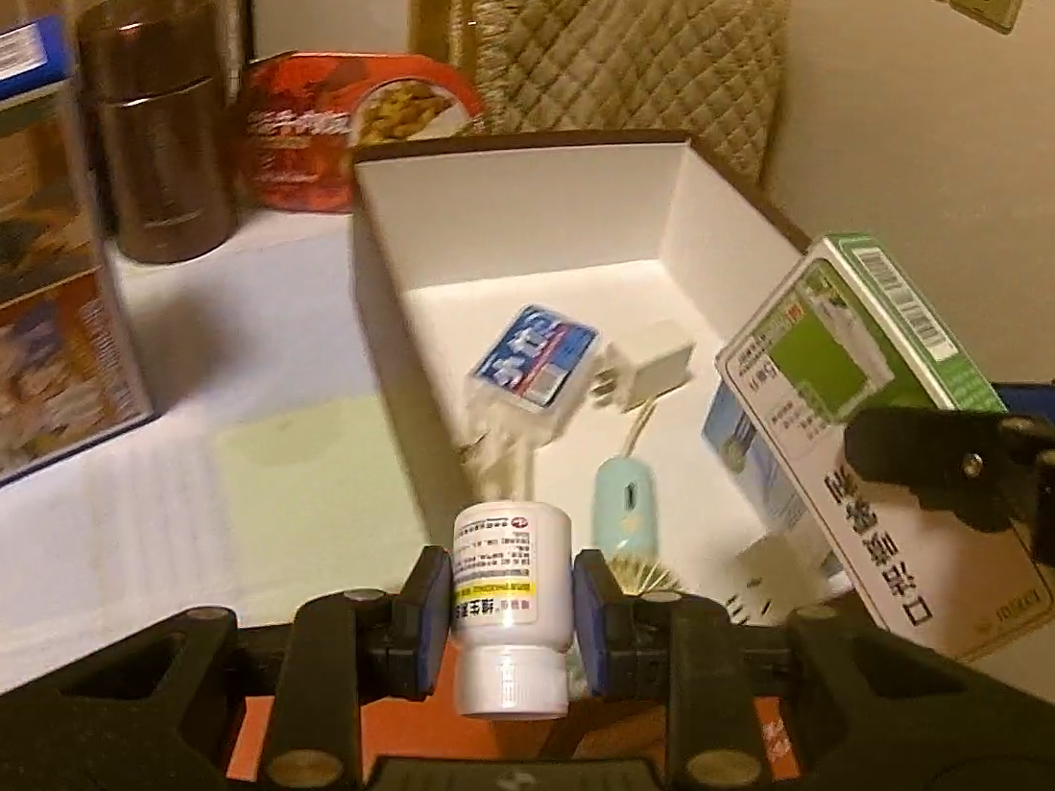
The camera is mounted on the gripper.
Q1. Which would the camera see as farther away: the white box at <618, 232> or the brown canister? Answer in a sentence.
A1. Checking the white box at <618, 232> against the brown canister, the farther from the camera turns out to be the white box.

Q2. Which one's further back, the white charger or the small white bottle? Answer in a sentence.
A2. Of the white charger and the small white bottle, the one with the larger depth is the white charger.

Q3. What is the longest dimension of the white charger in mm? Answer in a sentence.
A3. Based on the photo, the length of the white charger is estimated at 67 mm.

